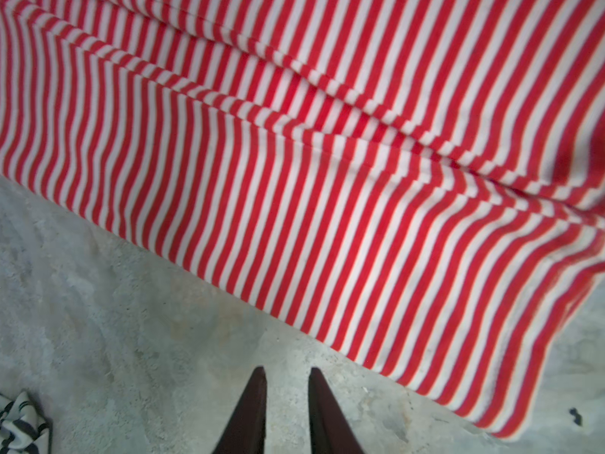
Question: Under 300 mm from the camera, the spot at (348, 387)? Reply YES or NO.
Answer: YES

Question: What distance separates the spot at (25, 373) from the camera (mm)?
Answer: 185 mm

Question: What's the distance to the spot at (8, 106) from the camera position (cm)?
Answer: 14.7 cm

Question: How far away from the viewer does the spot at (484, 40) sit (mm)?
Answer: 114 mm

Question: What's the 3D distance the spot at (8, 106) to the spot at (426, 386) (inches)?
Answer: 11.5 in

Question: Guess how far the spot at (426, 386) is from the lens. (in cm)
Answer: 14.1 cm

